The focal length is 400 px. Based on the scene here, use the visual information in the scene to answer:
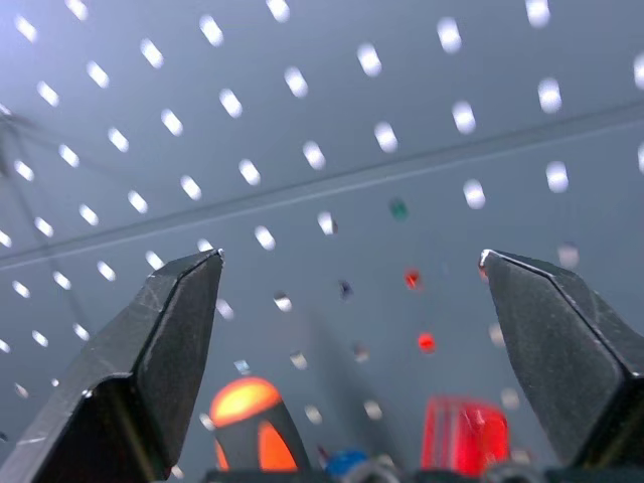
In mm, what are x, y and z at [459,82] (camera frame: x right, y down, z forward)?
(46, -53, 130)

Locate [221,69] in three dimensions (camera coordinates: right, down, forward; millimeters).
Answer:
(-37, -64, 146)

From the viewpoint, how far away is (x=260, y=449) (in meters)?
0.125

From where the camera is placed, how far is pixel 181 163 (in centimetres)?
15.9

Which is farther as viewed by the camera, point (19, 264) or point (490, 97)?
point (19, 264)

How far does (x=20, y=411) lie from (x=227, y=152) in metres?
0.176

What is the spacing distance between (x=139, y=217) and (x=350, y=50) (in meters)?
0.108

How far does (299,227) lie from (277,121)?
4.1 cm

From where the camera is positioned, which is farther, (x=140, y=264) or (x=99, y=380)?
(x=140, y=264)

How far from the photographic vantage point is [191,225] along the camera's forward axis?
16.2 cm

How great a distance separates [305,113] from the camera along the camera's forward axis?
144 millimetres

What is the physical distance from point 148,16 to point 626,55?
0.537ft

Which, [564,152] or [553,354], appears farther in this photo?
[564,152]

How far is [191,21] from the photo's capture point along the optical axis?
0.147m

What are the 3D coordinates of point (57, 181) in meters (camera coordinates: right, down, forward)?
(-0.116, -0.027, 0.172)

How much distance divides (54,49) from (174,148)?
64 millimetres

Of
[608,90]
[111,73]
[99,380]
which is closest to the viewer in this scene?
[99,380]

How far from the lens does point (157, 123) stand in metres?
0.157

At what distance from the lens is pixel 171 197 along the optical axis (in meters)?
0.162

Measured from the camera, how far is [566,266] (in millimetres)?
135

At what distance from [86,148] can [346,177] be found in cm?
11.1

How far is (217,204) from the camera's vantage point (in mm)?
158

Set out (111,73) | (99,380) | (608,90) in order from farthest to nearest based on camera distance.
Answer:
(111,73) → (608,90) → (99,380)
